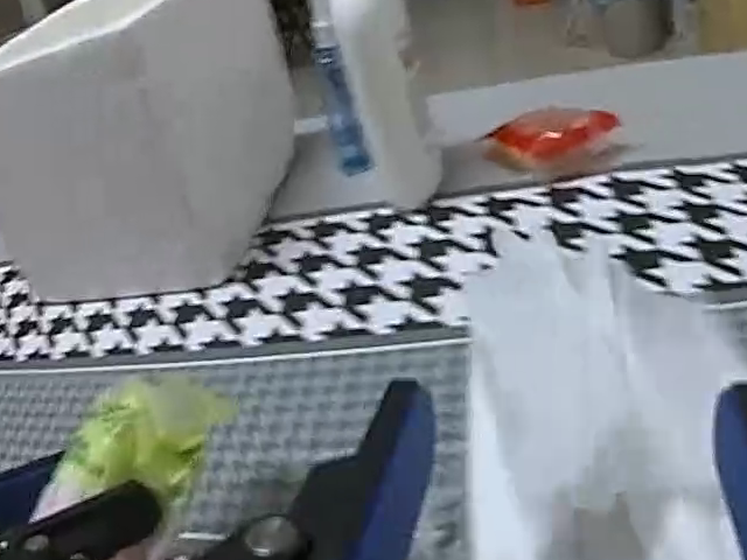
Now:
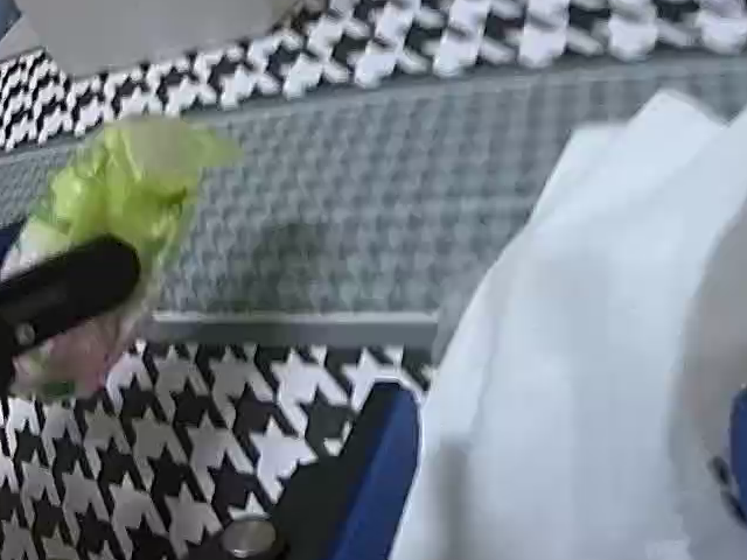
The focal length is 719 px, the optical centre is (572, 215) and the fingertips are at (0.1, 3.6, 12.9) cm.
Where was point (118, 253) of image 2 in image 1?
[144, 496]
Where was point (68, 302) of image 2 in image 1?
[109, 538]
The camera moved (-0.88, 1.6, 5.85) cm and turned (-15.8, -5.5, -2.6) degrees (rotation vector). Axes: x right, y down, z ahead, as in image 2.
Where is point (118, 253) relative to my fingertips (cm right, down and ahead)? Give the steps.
Match in image 1: (144, 496)
Lens distortion: too large to triangulate
Depth by eye ≈ 15.0 cm
Right of the camera ≈ -11.1 cm
Down from the camera ≈ 0.9 cm
Offset = (right, down, depth) - fingertips = (-11.1, 0.9, 15.0) - (0.1, 3.6, 12.9) = (-11.2, -2.7, 2.1) cm
Would the fingertips close on that exact spot? no
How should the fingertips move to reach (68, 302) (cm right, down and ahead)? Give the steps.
Match in image 1: (109, 538)
Lens distortion: too large to triangulate
Depth by eye ≈ 13.5 cm
Right of the camera ≈ -11.7 cm
Down from the camera ≈ 2.0 cm
Offset = (right, down, depth) - fingertips = (-11.7, 2.0, 13.5) - (0.1, 3.6, 12.9) = (-11.8, -1.6, 0.6) cm
Would the fingertips close on that exact spot? no
